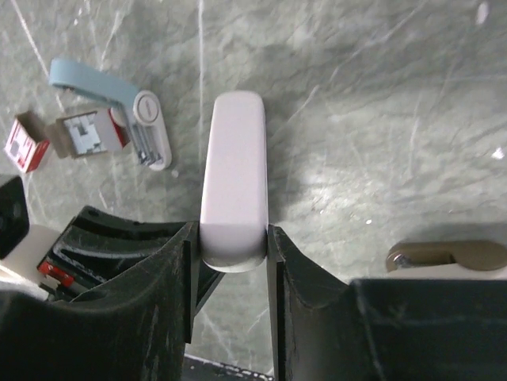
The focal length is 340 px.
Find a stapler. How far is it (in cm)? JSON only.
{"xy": [78, 78], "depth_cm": 21.2}
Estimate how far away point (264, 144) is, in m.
0.172
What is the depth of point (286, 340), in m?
0.089
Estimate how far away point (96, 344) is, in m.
0.052
